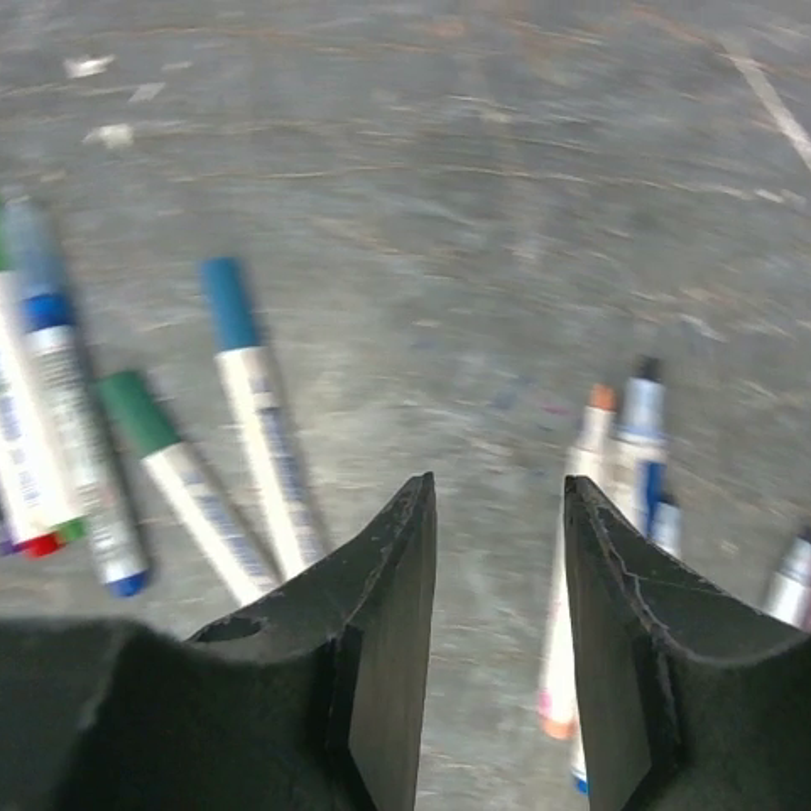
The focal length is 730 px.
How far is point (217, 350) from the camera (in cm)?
24.3
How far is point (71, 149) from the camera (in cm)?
24.4
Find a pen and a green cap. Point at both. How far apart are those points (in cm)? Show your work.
Pen: at (21, 223), depth: about 24.5 cm
Green cap: at (130, 406), depth: about 24.4 cm
Gap in the image plane: about 7.3 cm
Depth gap = 24.5 - 24.4 = 0.1 cm
Straight-line distance = sqrt(gap in the image plane^2 + depth gap^2) = sqrt(7.3^2 + 0.1^2) = 7.3 cm
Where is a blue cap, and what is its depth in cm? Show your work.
Location: (225, 294)
Edges: (216, 257), (240, 347)
Apparent size = sqrt((240 - 216)^2 + (347 - 257)^2) = 93 px
True size: about 3.1 cm
Depth = focal length * true size / apparent size = 730 * 3.1 / 93 = 24.3 cm
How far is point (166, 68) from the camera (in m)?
0.240
